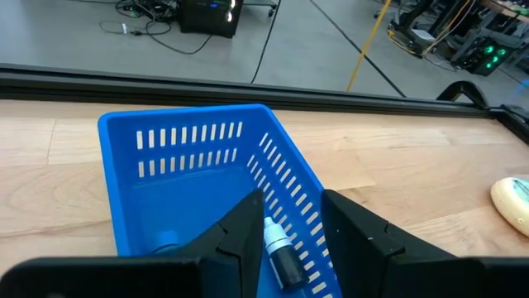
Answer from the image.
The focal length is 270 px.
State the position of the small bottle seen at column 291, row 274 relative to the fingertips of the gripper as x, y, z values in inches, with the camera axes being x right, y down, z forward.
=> (0.2, 2.2, 2.1)
